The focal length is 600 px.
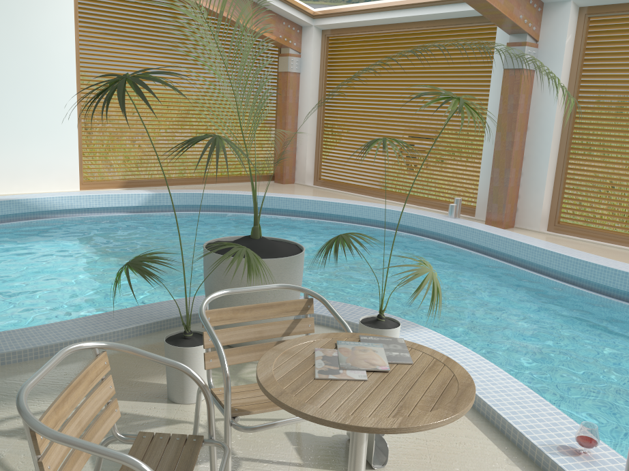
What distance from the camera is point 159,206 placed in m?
9.85

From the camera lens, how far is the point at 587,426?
278cm

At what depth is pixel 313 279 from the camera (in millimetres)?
6494

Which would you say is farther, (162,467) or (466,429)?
(466,429)

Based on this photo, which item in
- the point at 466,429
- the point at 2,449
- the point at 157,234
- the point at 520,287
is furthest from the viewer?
the point at 157,234

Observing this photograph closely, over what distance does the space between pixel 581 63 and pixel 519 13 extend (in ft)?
3.65

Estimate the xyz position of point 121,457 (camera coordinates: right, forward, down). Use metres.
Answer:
(-0.50, 1.55, 0.58)

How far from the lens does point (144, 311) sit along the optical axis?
14.0 ft

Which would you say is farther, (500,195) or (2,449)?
(500,195)

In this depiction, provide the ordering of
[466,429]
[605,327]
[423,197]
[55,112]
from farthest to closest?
[423,197]
[55,112]
[605,327]
[466,429]

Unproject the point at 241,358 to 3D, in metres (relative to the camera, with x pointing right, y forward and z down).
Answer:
(-0.32, 2.67, 0.55)

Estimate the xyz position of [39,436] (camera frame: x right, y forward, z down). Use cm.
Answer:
(-74, 160, 54)

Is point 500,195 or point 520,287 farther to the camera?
point 500,195

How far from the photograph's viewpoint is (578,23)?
8078 mm

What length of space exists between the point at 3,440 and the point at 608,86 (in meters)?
8.08

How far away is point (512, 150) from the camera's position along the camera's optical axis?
8.39 metres

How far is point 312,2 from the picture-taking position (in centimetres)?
1646

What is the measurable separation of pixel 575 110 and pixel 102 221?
685 cm

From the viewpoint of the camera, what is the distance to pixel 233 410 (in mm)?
2367

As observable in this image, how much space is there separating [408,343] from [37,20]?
347 inches

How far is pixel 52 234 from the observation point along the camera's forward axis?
791 cm

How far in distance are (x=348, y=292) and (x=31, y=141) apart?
5952 millimetres

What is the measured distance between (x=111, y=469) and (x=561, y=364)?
11.3 ft
